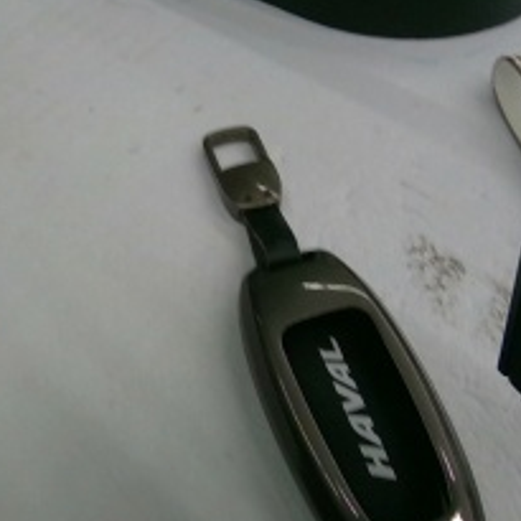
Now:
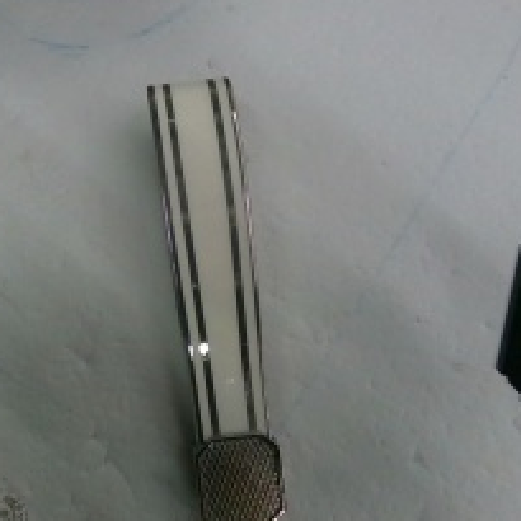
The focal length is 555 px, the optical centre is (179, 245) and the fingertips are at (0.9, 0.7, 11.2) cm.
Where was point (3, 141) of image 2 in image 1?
[400, 98]
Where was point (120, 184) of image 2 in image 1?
[480, 120]
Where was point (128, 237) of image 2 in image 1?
[493, 146]
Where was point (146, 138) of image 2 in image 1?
[489, 101]
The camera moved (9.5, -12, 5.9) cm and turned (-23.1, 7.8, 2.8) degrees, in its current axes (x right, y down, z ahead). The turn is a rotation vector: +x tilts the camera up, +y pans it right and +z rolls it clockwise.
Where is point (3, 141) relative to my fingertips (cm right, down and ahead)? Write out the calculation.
Match in image 1: (400, 98)
Lens distortion: small
With the camera's turn undone = (400, 98) rotated by (23.1, -7.8, -2.8) degrees = (339, -184)
Shift in x = 339 - 3 = 336 px
Pixels from centre = 339 - 179 = 160 px
Depth = (focal length * move right - pixels from centre * move ahead) / shift = (555 * 9.5 - 160 * 5.9) / 336 = (5272.5 - 944) / 336 = 4328.5 / 336 = 12.9 cm
Right of the camera = (x - centre x) * depth / focal length = (3 - 179) * 12.9 / 555 = -4.1 cm
Down from the camera = (y - centre y) * depth / focal length = (141 - 245) * 12.9 / 555 = -2.4 cm
From the fingertips = (right, down, depth) - fingertips = (-4.1, -2.4, 12.9) - (0.9, 0.7, 11.2) = (-5.0, -3.1, 1.7) cm
Between the fingers? no
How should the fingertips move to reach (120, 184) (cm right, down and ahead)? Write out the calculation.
Match in image 1: (480, 120)
Lens distortion: small
With the camera's turn undone = (480, 120) rotated by (23.1, -7.8, -2.8) degrees = (423, -152)
Shift in y = -152 - 184 = -336 px
Pixels from centre = -152 - 245 = -397 px
Depth = (focal length * move down - pixels from centre * move ahead) / shift = (555 * (-12) - (-397) * 5.9) / (-336) = (-6660 - (-2342.3)) / (-336) = -4317.7 / (-336) = 12.9 cm
Right of the camera = (x - centre x) * depth / focal length = (120 - 179) * 12.9 / 555 = -1.4 cm
Down from the camera = (y - centre y) * depth / focal length = (184 - 245) * 12.9 / 555 = -1.4 cm
From the fingertips = (right, down, depth) - fingertips = (-1.4, -1.4, 12.9) - (0.9, 0.7, 11.2) = (-2.3, -2.1, 1.7) cm
Between the fingers? no
